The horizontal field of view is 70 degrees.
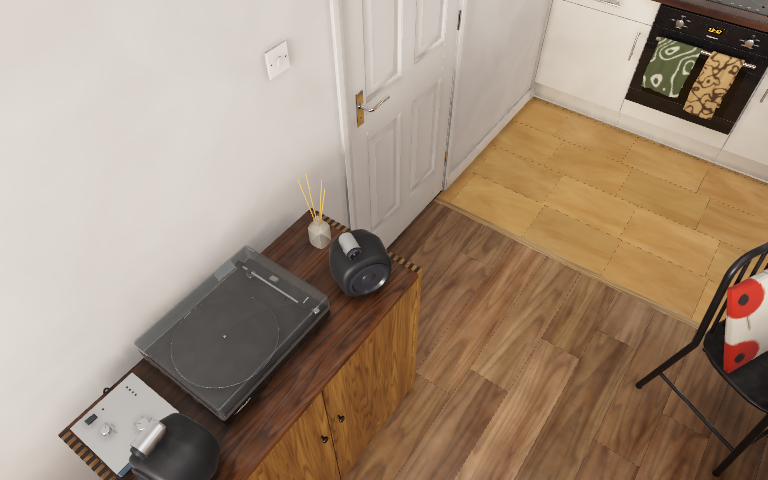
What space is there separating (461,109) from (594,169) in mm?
997

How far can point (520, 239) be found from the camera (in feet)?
9.803

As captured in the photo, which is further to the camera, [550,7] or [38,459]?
[550,7]

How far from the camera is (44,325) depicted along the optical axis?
1.356m

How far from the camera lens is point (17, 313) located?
1.280m

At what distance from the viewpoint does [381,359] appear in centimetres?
184.7

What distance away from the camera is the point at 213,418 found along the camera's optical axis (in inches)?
57.33

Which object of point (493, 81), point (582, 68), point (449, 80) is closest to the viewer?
point (449, 80)

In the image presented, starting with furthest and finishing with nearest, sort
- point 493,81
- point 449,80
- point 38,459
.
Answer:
point 493,81
point 449,80
point 38,459

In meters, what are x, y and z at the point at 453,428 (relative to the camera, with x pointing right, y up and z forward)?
(0.291, -0.789, 2.318)

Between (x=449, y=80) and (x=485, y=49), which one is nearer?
(x=449, y=80)

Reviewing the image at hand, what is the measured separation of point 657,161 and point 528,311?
4.776 ft

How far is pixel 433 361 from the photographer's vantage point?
252.1cm

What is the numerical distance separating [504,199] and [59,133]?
2447 millimetres

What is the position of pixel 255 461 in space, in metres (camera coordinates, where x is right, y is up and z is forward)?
(-0.321, -0.553, 1.383)

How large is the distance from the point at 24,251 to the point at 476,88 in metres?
2.325

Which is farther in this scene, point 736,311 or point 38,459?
point 736,311

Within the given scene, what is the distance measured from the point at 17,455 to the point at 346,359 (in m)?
0.905

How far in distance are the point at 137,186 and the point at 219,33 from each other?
438 mm

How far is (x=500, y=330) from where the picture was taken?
262.4 centimetres

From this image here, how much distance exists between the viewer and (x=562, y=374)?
2.473 m

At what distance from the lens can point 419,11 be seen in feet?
7.091

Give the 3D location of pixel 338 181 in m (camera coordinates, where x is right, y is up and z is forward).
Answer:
(-0.182, 0.234, 2.210)
